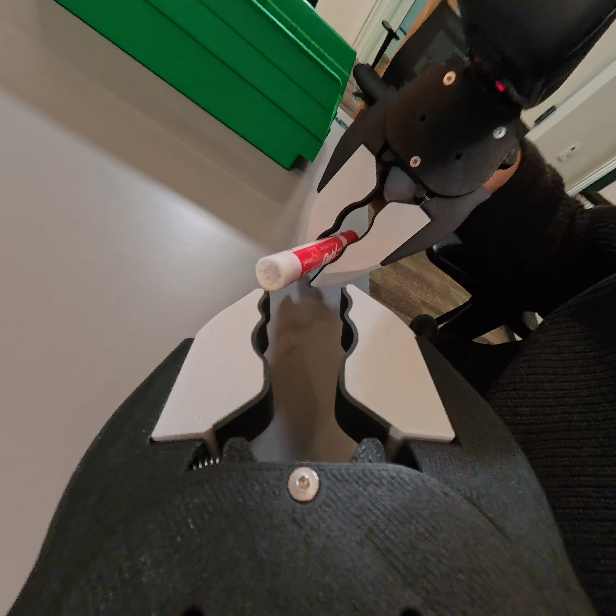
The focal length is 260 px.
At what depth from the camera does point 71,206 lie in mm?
154

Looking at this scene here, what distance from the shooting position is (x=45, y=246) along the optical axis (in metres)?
0.136

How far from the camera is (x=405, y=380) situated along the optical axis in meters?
0.076

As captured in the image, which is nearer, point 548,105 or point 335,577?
point 335,577

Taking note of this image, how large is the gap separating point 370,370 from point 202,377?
0.051 m

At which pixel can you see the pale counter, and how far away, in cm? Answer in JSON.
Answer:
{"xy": [100, 266], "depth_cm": 14.6}

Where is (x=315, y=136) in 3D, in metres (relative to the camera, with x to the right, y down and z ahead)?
(0.008, -0.178, 0.269)

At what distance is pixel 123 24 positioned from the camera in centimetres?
23.3

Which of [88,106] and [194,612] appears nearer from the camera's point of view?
[194,612]

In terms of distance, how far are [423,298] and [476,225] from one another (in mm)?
1756

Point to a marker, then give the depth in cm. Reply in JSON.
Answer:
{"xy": [300, 261], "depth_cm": 14.1}

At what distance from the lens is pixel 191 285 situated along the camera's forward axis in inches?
6.72

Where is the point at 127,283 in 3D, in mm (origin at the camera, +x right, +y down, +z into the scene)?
(-105, -14, 149)

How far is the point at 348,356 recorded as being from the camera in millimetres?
87

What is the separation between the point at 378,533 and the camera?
4.4 cm

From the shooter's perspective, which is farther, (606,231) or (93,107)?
(606,231)

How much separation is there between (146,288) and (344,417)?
14.0 cm

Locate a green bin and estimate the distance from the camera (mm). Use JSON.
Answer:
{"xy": [233, 73], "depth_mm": 242}

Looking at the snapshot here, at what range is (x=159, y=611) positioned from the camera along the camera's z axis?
36 millimetres

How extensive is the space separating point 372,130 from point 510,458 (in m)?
0.178
